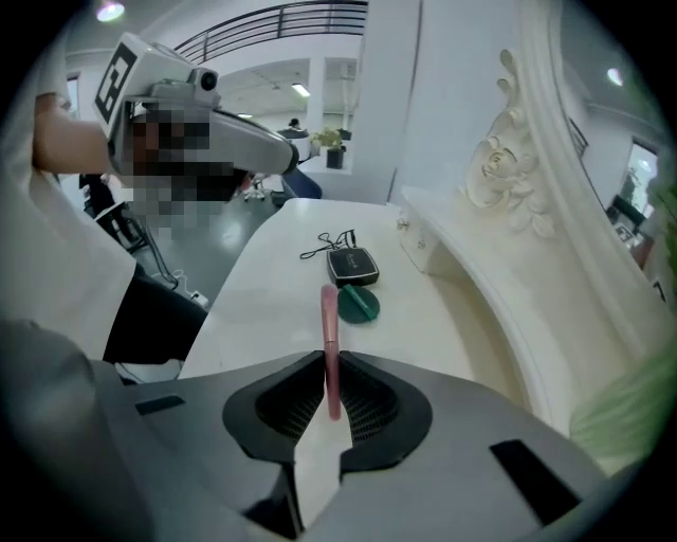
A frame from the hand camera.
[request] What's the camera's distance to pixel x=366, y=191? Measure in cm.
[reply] That's 87.3 cm.
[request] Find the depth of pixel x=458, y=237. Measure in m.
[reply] Roughly 0.161 m from the viewpoint.
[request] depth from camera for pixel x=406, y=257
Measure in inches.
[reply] That's 10.8 in.
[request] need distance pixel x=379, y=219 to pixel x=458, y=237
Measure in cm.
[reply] I'd say 24.3 cm.
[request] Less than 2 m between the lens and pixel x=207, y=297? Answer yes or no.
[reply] yes
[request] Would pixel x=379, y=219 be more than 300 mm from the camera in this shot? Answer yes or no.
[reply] yes
